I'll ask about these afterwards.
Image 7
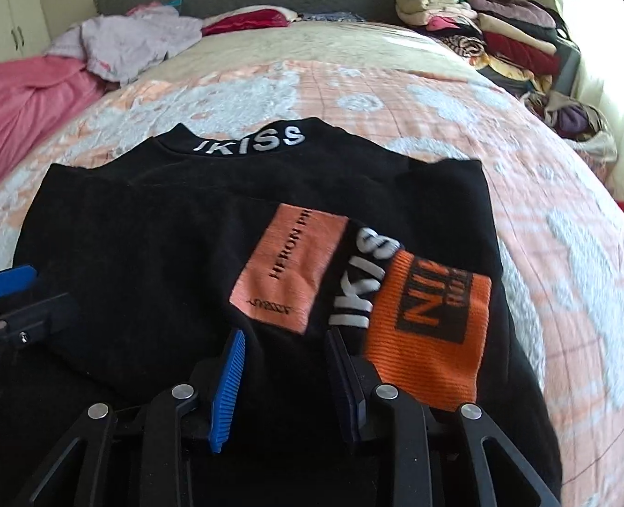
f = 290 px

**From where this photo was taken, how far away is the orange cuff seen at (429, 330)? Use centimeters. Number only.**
10.6

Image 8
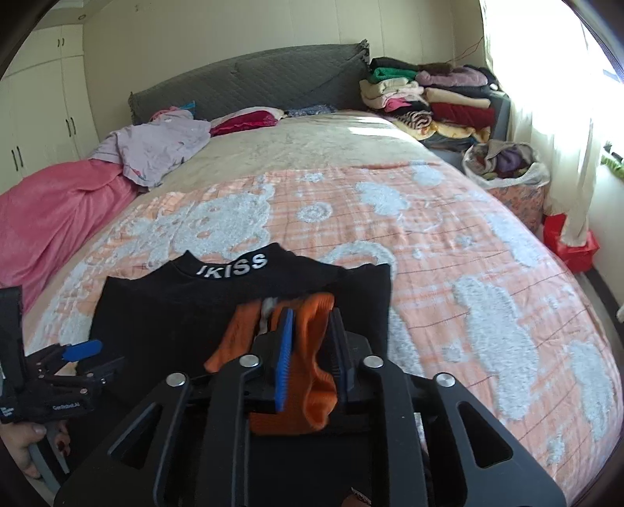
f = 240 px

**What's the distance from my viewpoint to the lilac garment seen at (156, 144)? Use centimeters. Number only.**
78.2

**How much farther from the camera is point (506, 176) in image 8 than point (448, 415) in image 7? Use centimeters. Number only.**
83.2

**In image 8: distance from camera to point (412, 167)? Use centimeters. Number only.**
54.4

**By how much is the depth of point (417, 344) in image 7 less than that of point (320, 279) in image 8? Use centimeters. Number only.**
16.1

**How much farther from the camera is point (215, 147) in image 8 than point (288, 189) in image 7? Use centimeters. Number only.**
82.2

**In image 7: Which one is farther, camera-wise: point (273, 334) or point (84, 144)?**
point (84, 144)

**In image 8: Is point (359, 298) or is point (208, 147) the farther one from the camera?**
point (208, 147)

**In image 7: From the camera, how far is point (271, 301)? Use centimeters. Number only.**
12.8

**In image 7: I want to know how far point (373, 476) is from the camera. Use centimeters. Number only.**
8.4

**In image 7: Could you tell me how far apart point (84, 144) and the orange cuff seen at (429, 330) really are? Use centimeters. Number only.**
47.8

